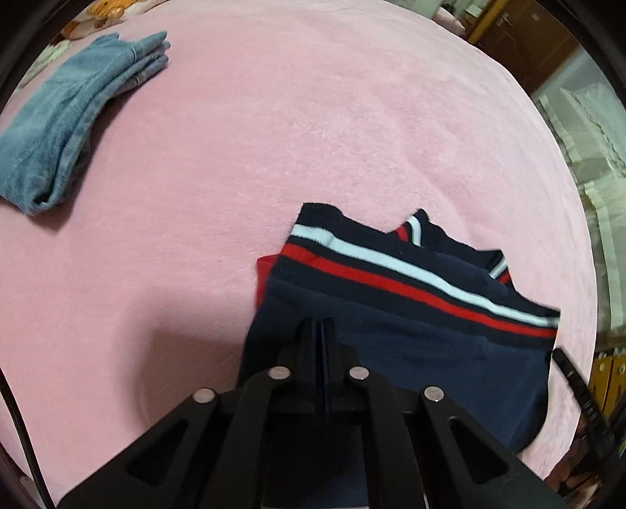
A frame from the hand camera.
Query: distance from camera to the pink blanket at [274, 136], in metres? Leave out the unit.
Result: 0.164
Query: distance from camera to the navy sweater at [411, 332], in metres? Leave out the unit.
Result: 0.135
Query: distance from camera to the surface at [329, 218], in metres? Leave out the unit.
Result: 0.148
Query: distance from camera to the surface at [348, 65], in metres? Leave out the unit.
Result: 0.217
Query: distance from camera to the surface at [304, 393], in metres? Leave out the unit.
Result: 0.070
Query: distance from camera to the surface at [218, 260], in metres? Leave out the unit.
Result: 0.134
